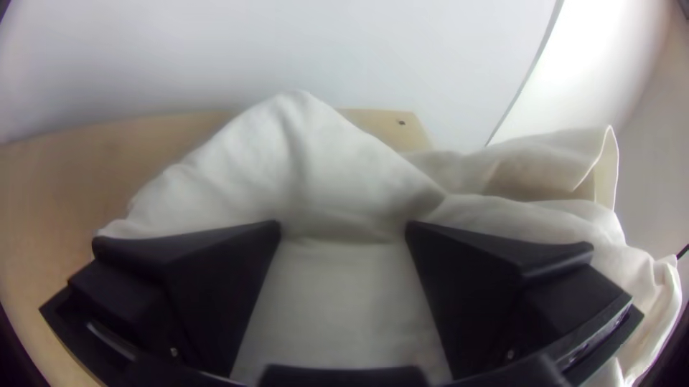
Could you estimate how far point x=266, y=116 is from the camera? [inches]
about 5in

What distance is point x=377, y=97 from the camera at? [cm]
about 37cm

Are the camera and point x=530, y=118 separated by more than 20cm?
yes

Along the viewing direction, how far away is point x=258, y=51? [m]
about 0.28m

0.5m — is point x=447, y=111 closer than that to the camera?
yes

